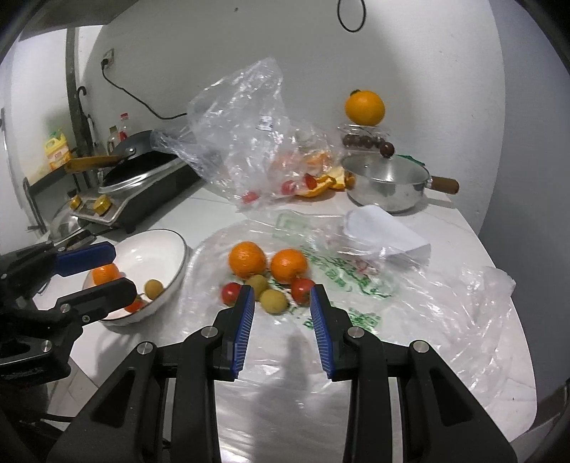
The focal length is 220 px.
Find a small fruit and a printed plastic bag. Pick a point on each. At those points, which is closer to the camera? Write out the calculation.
Small fruit: pixel (274, 301), depth ≈ 20.0 cm
Printed plastic bag: pixel (284, 412), depth ≈ 12.4 cm
Comparison: 12.4 < 20.0
Answer: printed plastic bag
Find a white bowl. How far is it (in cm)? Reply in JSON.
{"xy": [153, 254], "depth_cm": 29.4}
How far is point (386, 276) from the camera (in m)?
0.211
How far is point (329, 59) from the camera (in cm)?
45.1
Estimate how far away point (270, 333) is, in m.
0.189
